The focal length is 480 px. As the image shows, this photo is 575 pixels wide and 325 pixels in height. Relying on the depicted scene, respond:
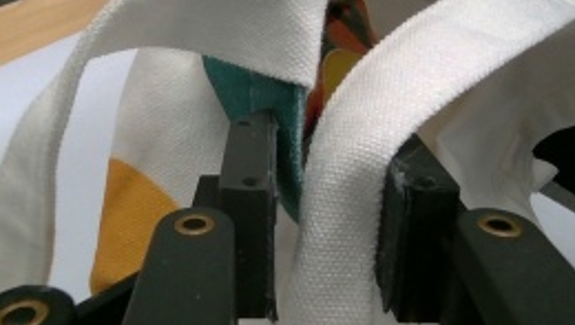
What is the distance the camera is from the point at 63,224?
11.74 inches

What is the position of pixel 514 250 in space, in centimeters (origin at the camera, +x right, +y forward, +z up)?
(3.1, 6.8, -1.2)

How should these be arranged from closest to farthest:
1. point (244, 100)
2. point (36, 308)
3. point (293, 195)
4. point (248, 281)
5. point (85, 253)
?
point (36, 308) < point (248, 281) < point (293, 195) < point (244, 100) < point (85, 253)

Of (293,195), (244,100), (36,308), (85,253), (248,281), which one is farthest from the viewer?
(85,253)

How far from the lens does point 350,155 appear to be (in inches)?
3.68

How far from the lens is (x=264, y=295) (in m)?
0.087

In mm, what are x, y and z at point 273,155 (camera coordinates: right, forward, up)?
(-3, 92, 1)

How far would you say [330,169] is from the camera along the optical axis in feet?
0.309

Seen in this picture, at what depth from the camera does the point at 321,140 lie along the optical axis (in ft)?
0.318

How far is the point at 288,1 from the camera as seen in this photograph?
9.8 centimetres

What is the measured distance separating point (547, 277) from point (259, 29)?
0.236ft

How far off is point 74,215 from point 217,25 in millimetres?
240

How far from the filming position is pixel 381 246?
0.092 m

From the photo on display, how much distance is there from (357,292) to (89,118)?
12.55 inches

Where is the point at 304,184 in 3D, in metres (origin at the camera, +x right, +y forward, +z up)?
(0.003, 0.099, -0.004)

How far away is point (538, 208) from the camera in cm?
42.2

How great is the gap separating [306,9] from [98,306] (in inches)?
2.67

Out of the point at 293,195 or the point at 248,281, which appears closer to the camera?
the point at 248,281

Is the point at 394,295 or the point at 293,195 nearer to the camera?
the point at 394,295

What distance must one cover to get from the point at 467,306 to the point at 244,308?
0.038 metres

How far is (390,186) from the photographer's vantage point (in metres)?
0.088

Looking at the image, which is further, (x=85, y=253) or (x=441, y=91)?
(x=85, y=253)

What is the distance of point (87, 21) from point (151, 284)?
0.470 metres
